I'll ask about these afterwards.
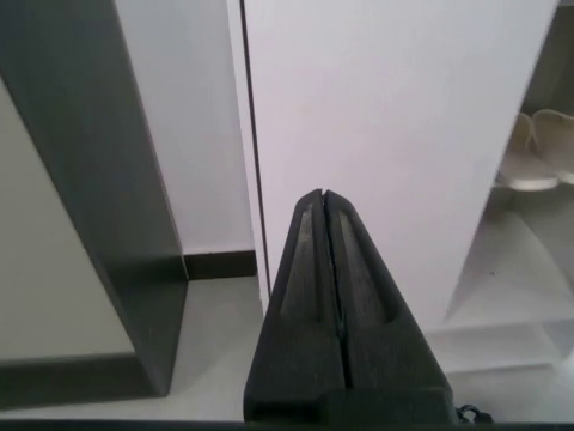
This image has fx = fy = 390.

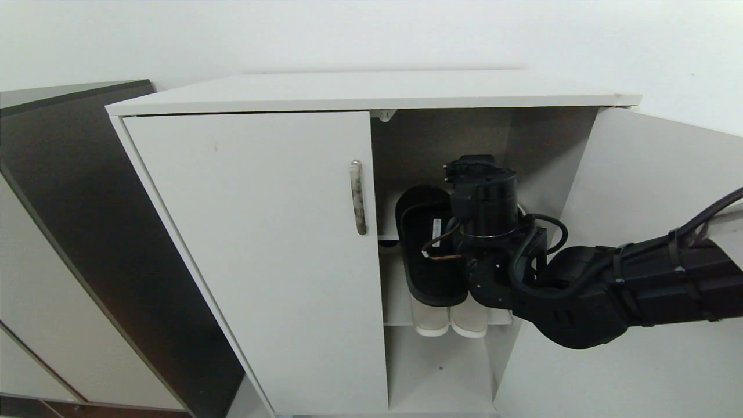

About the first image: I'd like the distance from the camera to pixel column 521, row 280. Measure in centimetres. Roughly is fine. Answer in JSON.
{"result_cm": 61}
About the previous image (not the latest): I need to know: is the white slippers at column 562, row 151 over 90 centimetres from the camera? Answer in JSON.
{"result": false}
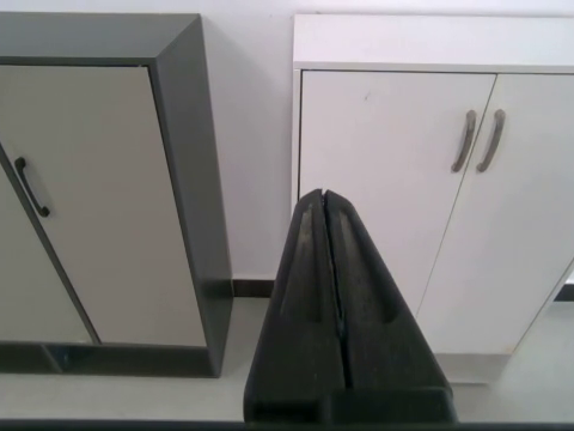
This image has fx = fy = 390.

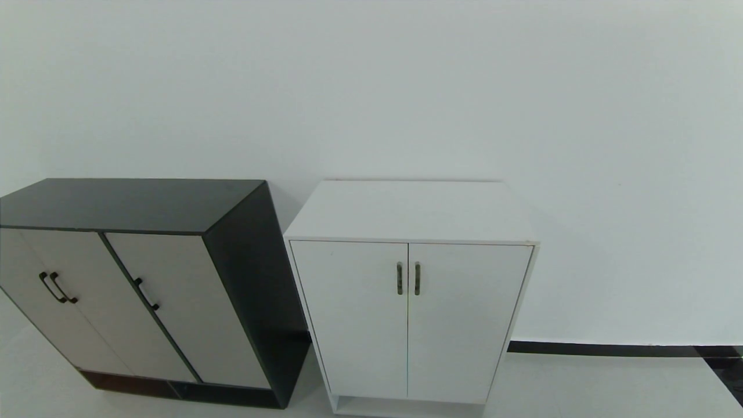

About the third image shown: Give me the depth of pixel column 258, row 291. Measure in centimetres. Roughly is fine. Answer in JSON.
{"result_cm": 114}
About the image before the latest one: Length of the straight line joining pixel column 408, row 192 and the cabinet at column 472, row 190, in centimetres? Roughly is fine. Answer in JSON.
{"result_cm": 10}
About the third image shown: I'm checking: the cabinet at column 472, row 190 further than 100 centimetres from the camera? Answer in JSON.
{"result": false}
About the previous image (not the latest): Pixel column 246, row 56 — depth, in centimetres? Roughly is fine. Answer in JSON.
{"result_cm": 75}
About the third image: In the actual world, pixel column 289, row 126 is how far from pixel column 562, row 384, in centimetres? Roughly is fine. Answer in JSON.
{"result_cm": 89}
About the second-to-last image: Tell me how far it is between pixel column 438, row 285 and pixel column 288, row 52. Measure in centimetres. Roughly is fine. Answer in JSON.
{"result_cm": 51}
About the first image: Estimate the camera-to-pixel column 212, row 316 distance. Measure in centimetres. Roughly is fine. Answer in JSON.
{"result_cm": 77}
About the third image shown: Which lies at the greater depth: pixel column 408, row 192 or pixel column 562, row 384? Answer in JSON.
{"result": "pixel column 562, row 384"}
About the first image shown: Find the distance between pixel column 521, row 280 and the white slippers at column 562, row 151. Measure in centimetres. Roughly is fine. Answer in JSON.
{"result_cm": 22}
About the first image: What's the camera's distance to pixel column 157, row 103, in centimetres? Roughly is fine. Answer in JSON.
{"result_cm": 61}
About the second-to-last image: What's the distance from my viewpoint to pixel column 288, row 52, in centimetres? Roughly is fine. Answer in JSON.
{"result_cm": 74}
